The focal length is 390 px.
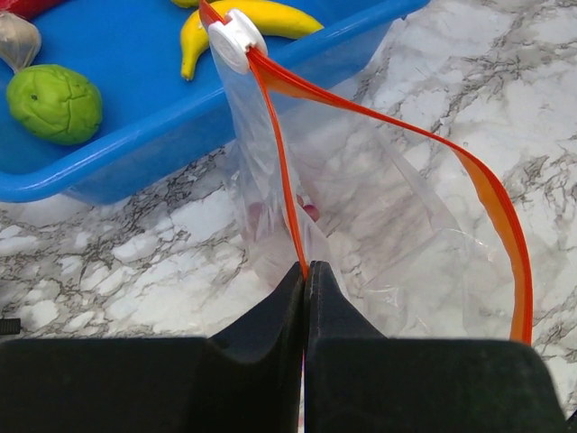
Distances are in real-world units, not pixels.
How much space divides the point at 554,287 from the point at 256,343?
1.366 feet

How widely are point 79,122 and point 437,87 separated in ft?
1.22

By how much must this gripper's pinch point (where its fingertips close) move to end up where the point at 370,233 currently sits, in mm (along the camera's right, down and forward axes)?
(75, -4, 238)

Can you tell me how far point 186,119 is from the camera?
28.0cm

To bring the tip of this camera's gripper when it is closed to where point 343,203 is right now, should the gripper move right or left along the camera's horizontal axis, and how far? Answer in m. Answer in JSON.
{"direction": "right", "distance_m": 0.048}

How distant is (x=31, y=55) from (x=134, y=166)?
0.581 feet

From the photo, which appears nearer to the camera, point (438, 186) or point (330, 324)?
point (330, 324)

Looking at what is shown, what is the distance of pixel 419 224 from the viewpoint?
0.39m

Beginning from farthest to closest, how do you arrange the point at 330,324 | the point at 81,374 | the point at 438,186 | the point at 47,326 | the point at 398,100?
the point at 398,100 > the point at 438,186 > the point at 47,326 > the point at 330,324 > the point at 81,374

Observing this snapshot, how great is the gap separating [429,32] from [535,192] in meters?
0.23

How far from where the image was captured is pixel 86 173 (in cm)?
26.6

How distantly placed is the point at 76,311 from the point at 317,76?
0.31 metres

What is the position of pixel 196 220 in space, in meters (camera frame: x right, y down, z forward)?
(-0.086, 0.004, 0.383)

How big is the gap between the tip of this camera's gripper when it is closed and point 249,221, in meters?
0.24

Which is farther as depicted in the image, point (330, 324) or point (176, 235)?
point (176, 235)

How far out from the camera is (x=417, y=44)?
0.46 meters

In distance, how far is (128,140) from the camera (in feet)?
0.88

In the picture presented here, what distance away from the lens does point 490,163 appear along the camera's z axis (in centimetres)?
41.6

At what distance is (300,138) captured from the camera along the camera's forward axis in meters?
0.41

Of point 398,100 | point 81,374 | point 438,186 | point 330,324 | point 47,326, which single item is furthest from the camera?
point 398,100

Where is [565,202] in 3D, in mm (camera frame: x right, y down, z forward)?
(310, -16, 406)

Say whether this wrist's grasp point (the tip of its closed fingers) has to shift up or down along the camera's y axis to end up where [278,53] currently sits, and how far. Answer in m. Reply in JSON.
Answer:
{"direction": "up", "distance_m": 0.141}

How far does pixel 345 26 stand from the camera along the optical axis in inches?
11.90

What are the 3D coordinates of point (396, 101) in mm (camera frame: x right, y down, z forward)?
(122, -130, 433)

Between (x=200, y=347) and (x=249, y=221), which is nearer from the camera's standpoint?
(x=200, y=347)

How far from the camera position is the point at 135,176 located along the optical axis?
354 millimetres

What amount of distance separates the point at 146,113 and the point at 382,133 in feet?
0.81
